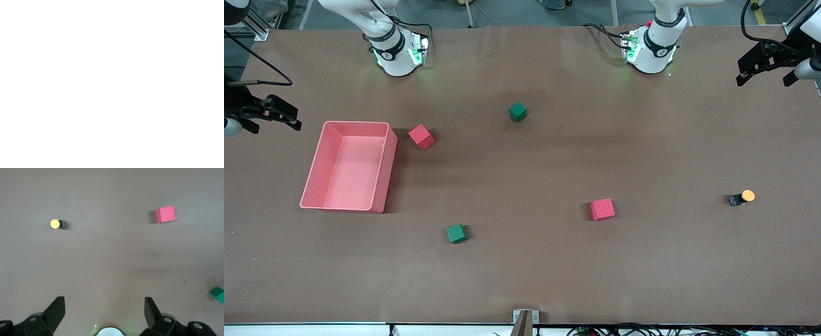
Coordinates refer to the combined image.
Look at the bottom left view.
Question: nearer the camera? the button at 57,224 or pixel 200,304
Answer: The button at 57,224.

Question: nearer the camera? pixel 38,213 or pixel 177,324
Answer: Pixel 177,324.

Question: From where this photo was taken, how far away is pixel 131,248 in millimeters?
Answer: 659 mm.

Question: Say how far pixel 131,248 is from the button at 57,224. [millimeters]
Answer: 348 mm.

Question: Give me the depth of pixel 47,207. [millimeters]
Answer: 631 mm.

